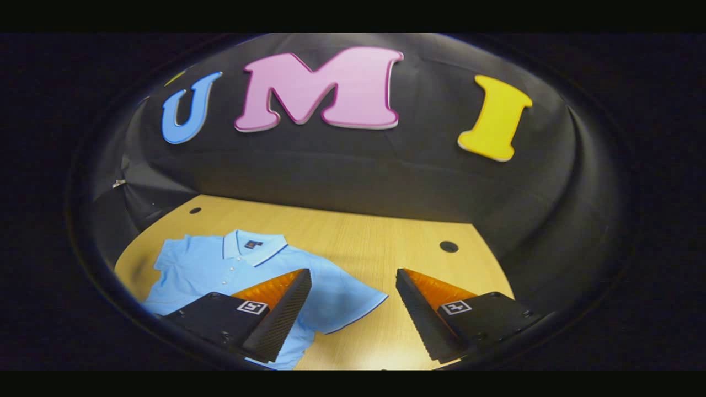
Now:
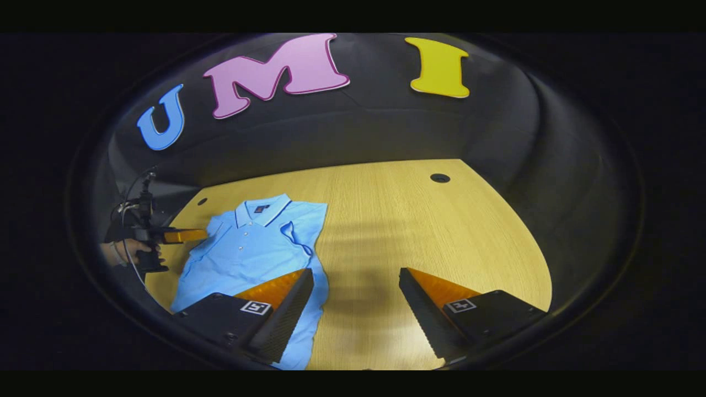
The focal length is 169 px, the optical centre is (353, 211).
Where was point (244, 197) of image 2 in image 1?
[239, 223]
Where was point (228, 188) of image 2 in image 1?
[227, 201]
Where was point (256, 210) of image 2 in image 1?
[247, 245]
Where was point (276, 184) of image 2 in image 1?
[277, 218]
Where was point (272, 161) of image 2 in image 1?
[280, 189]
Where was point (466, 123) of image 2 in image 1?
[491, 190]
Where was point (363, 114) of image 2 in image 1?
[391, 165]
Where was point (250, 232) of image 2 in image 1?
[237, 268]
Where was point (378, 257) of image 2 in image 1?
[369, 328]
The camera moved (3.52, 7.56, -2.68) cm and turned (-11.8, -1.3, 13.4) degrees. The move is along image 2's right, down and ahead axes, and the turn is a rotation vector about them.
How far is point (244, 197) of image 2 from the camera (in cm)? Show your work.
In image 1: (239, 223)
Lens distortion: too large to triangulate
Estimated depth ≈ 47.4 cm
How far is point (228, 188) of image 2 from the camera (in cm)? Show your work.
In image 1: (227, 201)
Lens distortion: too large to triangulate
Estimated depth ≈ 53.8 cm
